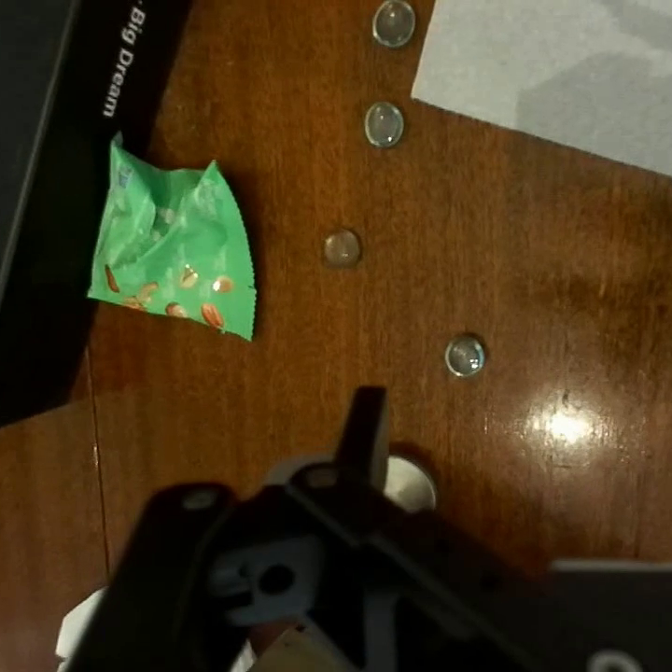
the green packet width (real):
7.7 centimetres.
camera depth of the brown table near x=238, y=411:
36.1 centimetres.
